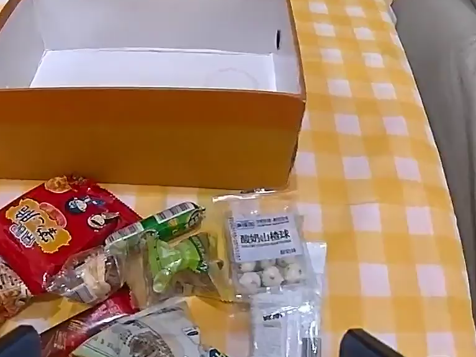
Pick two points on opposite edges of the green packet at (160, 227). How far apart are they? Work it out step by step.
Physical size ≈ 8.7 cm
Opposite edges: (109, 249), (204, 209)
Size in pixels = √((204 - 109)² + (249 - 209)²) = 103 px
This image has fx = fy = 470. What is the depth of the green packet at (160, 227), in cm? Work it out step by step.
Distance from the camera = focal length · physical size / size in pixels = 470 · 8.7 / 103 = 39.7 cm
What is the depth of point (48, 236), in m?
0.362
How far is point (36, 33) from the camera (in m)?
0.511
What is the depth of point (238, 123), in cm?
35.8
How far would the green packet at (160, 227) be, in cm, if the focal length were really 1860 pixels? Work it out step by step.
Distance from the camera = focal length · physical size / size in pixels = 1860 · 8.7 / 103 = 157.1 cm
